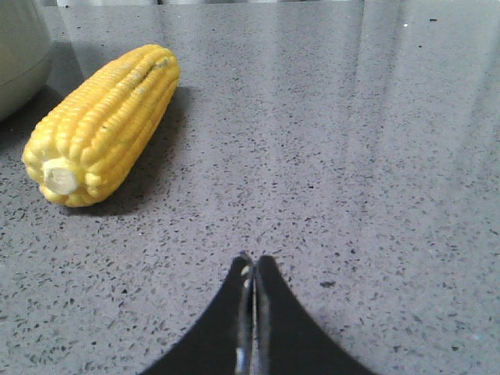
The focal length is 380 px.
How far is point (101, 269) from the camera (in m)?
0.169
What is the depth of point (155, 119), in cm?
23.5
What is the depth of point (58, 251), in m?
0.179
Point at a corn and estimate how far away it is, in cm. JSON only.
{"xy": [82, 150], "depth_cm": 17.4}
